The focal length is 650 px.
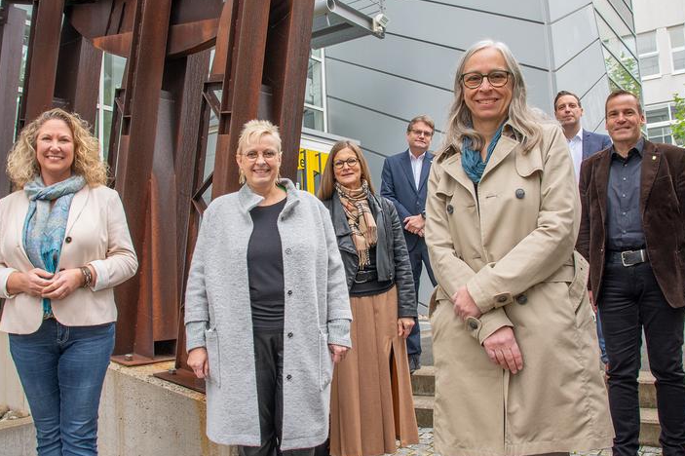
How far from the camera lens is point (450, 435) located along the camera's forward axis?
234 centimetres

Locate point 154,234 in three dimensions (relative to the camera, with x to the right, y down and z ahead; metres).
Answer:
(-1.39, 0.05, 4.84)

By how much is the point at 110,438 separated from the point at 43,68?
355cm

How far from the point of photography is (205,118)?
459cm

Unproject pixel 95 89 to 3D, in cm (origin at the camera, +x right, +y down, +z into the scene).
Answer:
(-237, -133, 629)

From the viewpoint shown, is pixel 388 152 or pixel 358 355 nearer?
pixel 358 355

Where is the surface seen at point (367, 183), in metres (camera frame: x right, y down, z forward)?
(0.16, -0.29, 4.21)

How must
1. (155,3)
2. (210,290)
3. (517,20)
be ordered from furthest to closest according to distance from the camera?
(517,20) > (155,3) > (210,290)

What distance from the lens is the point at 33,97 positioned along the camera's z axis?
236 inches

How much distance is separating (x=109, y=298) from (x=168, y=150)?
76.9 inches

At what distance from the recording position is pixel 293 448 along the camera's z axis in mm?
3021

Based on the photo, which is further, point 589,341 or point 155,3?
point 155,3

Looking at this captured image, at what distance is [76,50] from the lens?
20.4ft

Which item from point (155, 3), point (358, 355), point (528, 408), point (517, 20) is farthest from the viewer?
point (517, 20)

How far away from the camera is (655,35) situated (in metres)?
36.8

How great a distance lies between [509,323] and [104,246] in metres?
2.16

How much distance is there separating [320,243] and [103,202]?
118cm

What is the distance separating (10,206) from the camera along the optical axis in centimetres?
336

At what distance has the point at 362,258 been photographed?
398 cm

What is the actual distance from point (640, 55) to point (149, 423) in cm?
4055

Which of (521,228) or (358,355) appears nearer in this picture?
(521,228)

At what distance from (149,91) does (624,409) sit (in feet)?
12.7

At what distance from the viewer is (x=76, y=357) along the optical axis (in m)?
3.23
